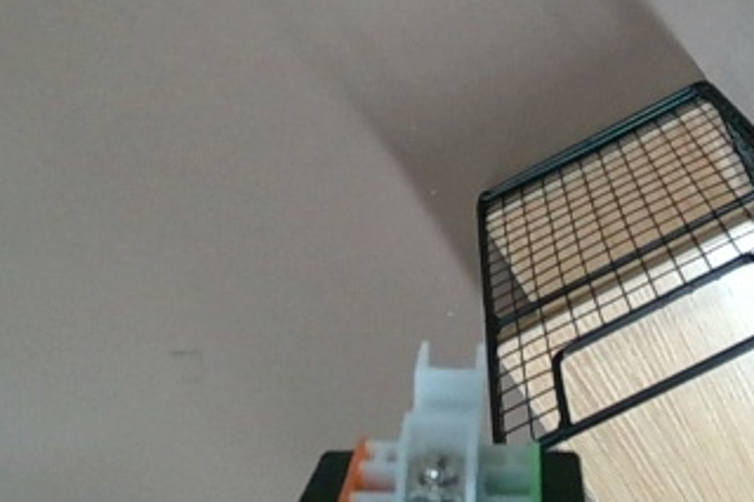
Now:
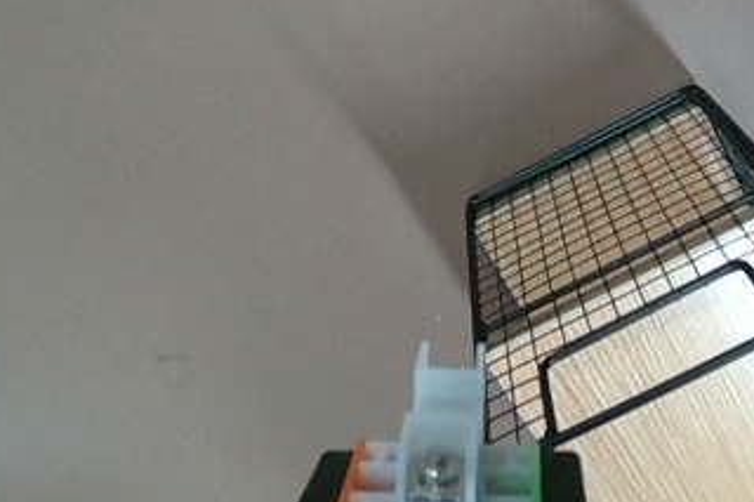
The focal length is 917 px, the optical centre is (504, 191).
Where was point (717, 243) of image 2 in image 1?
[729, 237]
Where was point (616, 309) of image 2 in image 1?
[628, 303]
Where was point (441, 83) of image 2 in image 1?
[453, 79]
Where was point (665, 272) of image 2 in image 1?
[677, 265]
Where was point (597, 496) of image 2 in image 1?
[608, 489]
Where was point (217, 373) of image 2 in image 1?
[230, 368]
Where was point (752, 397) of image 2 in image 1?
out of view
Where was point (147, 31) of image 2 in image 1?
[161, 28]
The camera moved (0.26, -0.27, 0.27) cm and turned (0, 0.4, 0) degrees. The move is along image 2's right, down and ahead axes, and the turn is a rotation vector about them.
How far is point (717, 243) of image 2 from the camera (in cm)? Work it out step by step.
In image 1: (729, 237)
Lens distortion: small
With the camera's turn undone = (729, 237) rotated by (0, -0.4, 0) degrees = (722, 237)
Shift in y = 237 - 243 = -6 px, too small to triangulate
Depth ≈ 39.5 cm
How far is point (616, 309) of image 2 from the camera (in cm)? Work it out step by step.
In image 1: (628, 303)
Lens distortion: small
With the camera's turn undone = (628, 303) rotated by (0, -0.4, 0) degrees = (621, 303)
Shift in y = 303 - 309 = -6 px, too small to triangulate
Depth ≈ 39.2 cm
